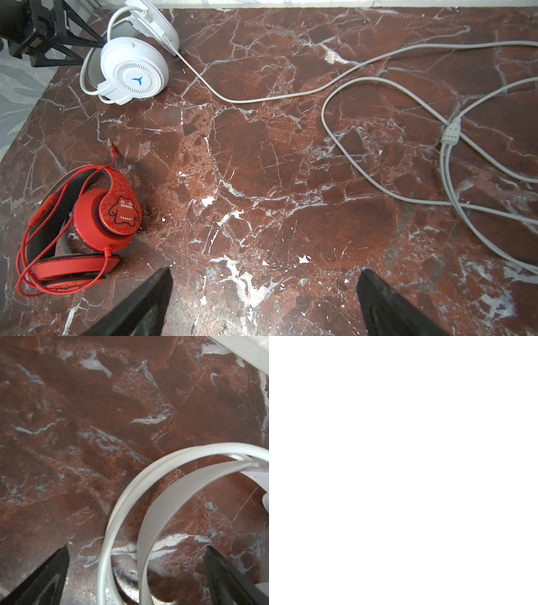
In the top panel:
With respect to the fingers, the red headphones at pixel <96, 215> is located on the left.
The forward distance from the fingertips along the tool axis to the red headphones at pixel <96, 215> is 13.1 cm.
